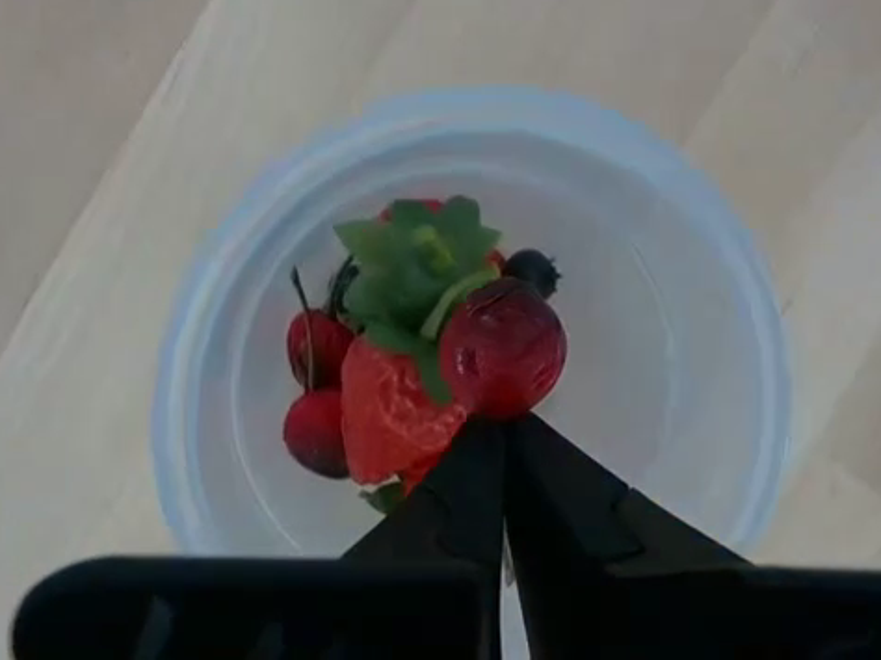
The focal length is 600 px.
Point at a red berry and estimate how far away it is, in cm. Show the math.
Location: (502, 343)
Edge pixels: (456, 396), (548, 304)
Size in the image = √((548 − 456)² + (396 − 304)²) = 130 px
True size ≈ 2.3 cm
Distance = focal length × true size ÷ size in the image = 600 × 2.3 ÷ 130 = 10.6 cm
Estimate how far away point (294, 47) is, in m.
0.181
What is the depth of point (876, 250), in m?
0.219
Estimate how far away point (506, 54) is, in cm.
19.3
